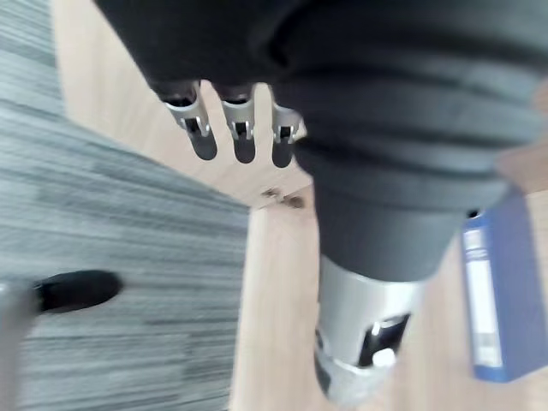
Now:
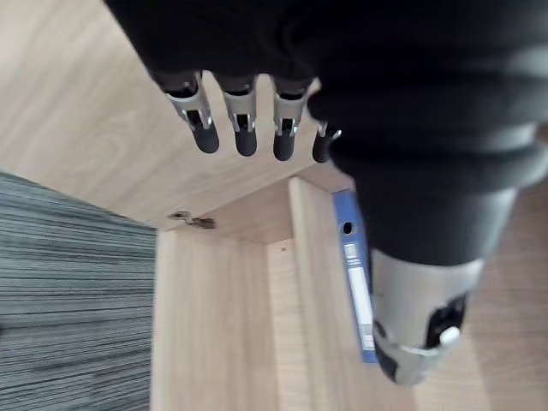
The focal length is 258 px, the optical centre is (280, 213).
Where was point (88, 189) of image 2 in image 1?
[194, 167]
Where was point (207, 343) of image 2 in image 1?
[290, 324]
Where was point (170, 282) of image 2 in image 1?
[259, 260]
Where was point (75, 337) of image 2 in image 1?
[180, 298]
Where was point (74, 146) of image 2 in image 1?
hidden
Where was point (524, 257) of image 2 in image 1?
out of view
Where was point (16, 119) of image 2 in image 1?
[140, 99]
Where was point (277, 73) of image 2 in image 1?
on the gripper
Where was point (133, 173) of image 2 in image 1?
hidden
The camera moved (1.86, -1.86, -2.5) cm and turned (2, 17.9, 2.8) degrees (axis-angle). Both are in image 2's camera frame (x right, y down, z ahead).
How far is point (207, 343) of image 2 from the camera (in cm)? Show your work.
Match in image 1: (290, 324)
Lens distortion: small
With the camera's turn undone = (290, 324) rotated by (-2, -17.9, -2.8) degrees = (213, 340)
Parallax in x = 213 − 207 = 6 px, too small to triangulate
Depth by eye ≈ 61.5 cm
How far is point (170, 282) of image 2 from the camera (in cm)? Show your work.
Match in image 1: (259, 260)
Lens distortion: small
With the camera's turn undone = (259, 260) rotated by (-2, -17.9, -2.8) degrees = (175, 277)
Parallax in x = 175 − 170 = 5 px, too small to triangulate
Depth by eye ≈ 58.9 cm
